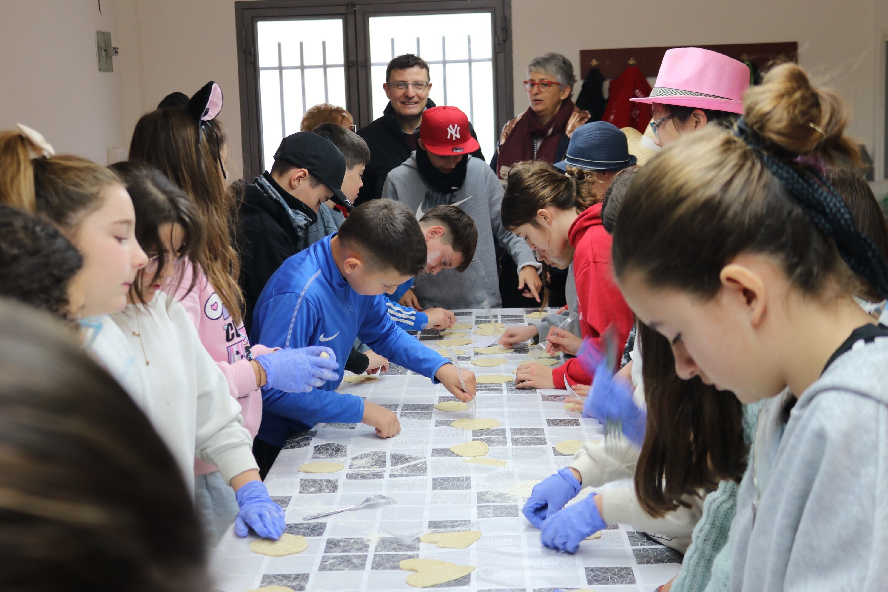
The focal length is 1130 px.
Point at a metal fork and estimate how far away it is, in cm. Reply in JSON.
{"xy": [608, 422], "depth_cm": 175.0}
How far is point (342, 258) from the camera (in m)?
2.231
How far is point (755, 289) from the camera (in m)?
1.162
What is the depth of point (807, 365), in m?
1.189
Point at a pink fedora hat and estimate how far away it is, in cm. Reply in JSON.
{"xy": [700, 81], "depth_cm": 222.2}
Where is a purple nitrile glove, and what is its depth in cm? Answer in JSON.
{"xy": [615, 404], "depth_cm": 173.2}
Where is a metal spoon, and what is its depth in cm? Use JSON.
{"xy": [350, 507], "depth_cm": 176.4}
